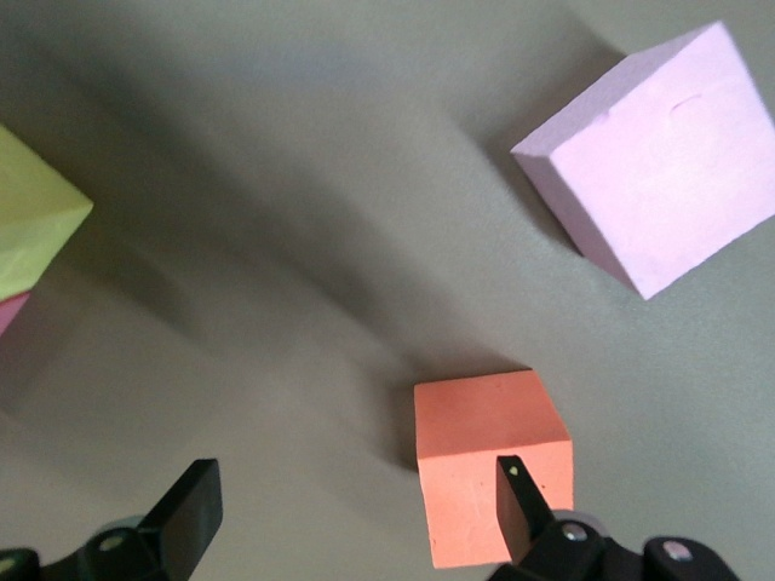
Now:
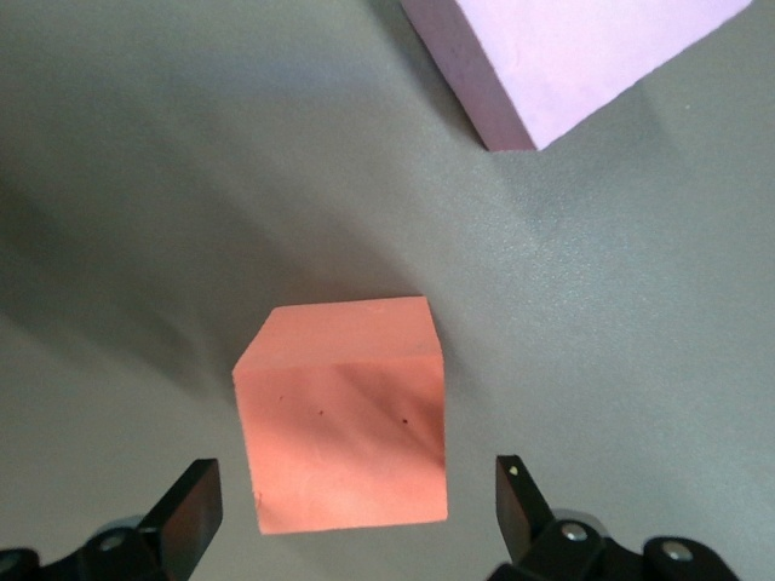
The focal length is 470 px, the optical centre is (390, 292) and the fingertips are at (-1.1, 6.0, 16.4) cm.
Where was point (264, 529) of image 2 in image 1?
[436, 564]
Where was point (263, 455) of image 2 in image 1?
[438, 515]
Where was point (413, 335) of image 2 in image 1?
[542, 419]
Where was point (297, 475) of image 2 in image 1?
[462, 527]
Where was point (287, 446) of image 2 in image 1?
[455, 507]
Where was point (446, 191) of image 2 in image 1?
[550, 290]
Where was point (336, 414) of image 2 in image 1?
[492, 484]
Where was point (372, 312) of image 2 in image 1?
[498, 391]
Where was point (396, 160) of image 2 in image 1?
[507, 270]
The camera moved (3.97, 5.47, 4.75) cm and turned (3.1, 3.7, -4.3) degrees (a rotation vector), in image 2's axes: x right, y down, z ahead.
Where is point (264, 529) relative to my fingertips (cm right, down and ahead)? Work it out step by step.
Match in image 1: (436, 564)
Lens distortion: small
Corrected for the turn = (436, 564) rotated by (-3.1, -3.7, 4.3) degrees = (384, 600)
Disparity in x = 384 - 264 = 120 px
Pixels from centre = 384 - 390 = -6 px
Depth = (focal length * move right - pixels from centre * move ahead) / disparity = (470 * 3.97 - (-6) * 4.75) / 120 = (1865.9 - (-28.5)) / 120 = 1894.4 / 120 = 15.8 cm
Right of the camera = (x - centre x) * depth / focal length = (264 - 390) * 15.8 / 470 = -4.2 cm
Down from the camera = (y - centre y) * depth / focal length = (529 - 292) * 15.8 / 470 = 8.0 cm
Offset = (right, down, depth) - fingertips = (-4.2, 8.0, 15.8) - (-1.1, 6.0, 16.4) = (-3.1, 2.0, -0.6) cm
Would the fingertips close on that exact spot? no
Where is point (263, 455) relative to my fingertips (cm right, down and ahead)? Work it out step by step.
Match in image 1: (438, 515)
Lens distortion: small
Corrected for the turn = (438, 515) rotated by (-3.1, -3.7, 4.3) degrees = (390, 548)
Disparity in x = 390 - 263 = 127 px
Pixels from centre = 390 - 390 = 0 px
Depth = (focal length * move right - pixels from centre * move ahead) / disparity = (470 * 3.97 - 0 * 4.75) / 127 = (1865.9 - 0) / 127 = 1865.9 / 127 = 14.7 cm
Right of the camera = (x - centre x) * depth / focal length = (263 - 390) * 14.7 / 470 = -4.0 cm
Down from the camera = (y - centre y) * depth / focal length = (455 - 292) * 14.7 / 470 = 5.1 cm
Offset = (right, down, depth) - fingertips = (-4.0, 5.1, 14.7) - (-1.1, 6.0, 16.4) = (-2.9, -0.9, -1.7) cm
Would the fingertips close on that exact spot? maybe
